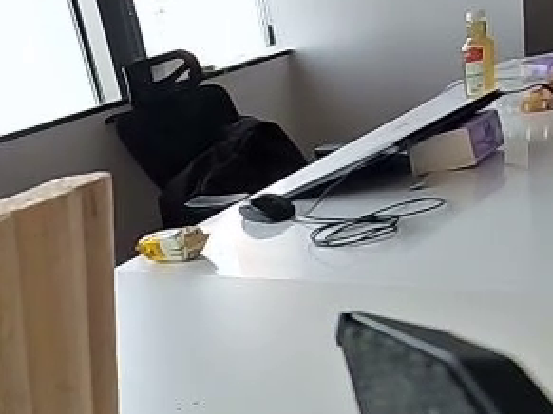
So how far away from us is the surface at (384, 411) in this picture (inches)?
3.5 in

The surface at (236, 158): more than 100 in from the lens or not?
No

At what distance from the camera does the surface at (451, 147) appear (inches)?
37.6 in

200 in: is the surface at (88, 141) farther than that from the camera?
No

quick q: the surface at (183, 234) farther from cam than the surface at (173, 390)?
Yes

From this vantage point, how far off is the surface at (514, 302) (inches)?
20.4 in

